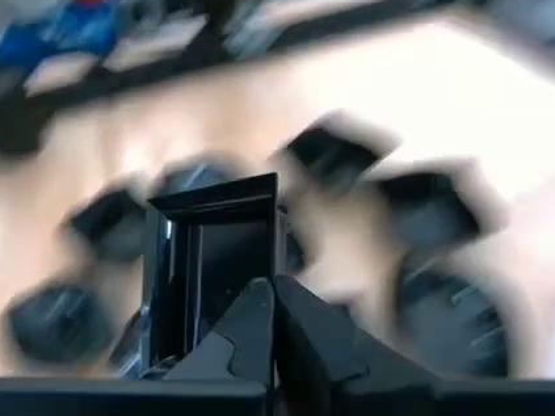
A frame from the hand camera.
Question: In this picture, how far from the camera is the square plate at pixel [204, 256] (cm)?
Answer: About 14 cm.

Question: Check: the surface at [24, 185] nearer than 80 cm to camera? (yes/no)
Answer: Yes.

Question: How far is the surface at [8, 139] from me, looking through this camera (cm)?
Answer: About 50 cm.

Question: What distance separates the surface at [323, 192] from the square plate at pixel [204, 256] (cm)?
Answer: About 31 cm.

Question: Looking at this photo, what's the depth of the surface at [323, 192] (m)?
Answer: About 0.43 m.

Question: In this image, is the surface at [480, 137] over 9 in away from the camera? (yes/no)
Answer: Yes.

